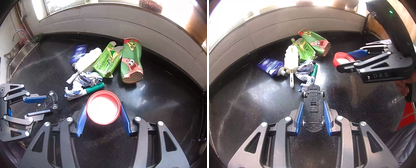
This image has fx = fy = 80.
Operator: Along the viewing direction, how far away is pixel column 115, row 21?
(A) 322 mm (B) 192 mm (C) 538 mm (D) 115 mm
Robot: (B) 192 mm
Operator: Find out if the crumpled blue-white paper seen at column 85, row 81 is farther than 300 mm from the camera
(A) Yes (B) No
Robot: (B) No
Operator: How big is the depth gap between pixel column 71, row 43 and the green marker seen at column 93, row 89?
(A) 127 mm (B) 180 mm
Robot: (A) 127 mm
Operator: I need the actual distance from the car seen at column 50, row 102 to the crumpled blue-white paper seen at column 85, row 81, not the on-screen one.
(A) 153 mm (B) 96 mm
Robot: (B) 96 mm
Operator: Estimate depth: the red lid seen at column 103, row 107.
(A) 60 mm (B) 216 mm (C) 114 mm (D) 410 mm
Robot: (C) 114 mm
